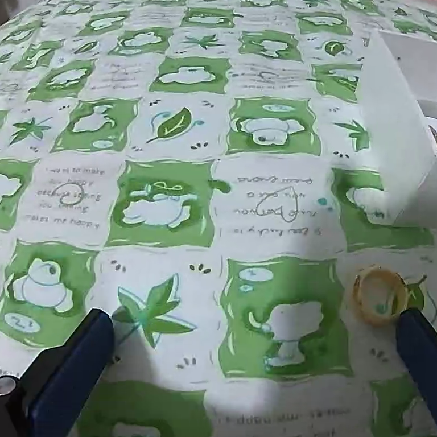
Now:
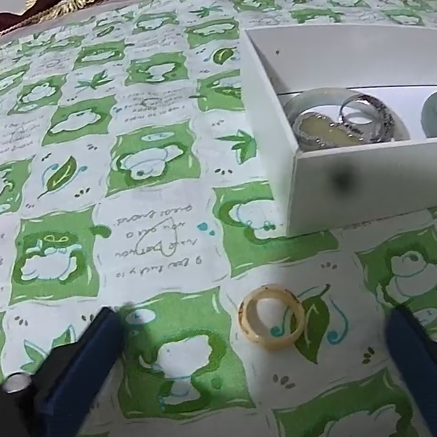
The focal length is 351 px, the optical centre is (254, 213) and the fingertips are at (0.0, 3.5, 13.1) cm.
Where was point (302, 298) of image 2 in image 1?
[406, 283]
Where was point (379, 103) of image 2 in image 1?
out of view
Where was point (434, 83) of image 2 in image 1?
out of view
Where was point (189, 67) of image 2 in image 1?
[302, 51]
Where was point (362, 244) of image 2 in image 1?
out of view
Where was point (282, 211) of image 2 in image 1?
[393, 203]
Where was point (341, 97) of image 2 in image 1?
out of view
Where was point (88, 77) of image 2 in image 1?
[197, 36]
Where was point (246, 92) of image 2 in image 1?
[364, 87]
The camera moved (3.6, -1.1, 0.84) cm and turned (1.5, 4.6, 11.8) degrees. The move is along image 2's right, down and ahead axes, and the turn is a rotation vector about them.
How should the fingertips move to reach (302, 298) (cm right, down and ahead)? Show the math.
Match in image 1: (406, 283)
Lens distortion: too large to triangulate
Depth ≈ 12.2 cm
Right of the camera = (x - centre x) · depth / focal length = (302 - 254) · 12.2 / 351 = 1.7 cm
Down from the camera = (y - centre y) · depth / focal length = (298 - 213) · 12.2 / 351 = 3.0 cm
Offset = (right, down, depth) - fingertips = (1.7, 3.0, 12.2) - (0.0, 3.5, 13.1) = (1.7, -0.5, -0.9) cm
If I closed now, would that point be between the fingertips? yes
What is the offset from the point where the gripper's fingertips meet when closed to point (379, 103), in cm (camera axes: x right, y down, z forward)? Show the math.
Match in image 1: out of view, so can't triangulate
Depth ≈ 15.8 cm
Right of the camera ≈ 6.1 cm
Down from the camera ≈ -5.4 cm
Offset = (right, down, depth) - fingertips = (6.1, -5.4, 15.8) - (0.0, 3.5, 13.1) = (6.1, -8.9, 2.7) cm
If I closed now, would that point be between the fingertips? no
